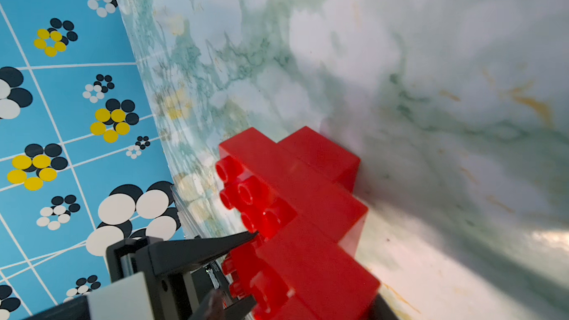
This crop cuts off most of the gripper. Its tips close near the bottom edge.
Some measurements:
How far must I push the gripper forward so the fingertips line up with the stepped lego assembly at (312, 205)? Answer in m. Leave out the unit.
0.017

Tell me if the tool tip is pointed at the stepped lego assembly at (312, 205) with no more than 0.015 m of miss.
no

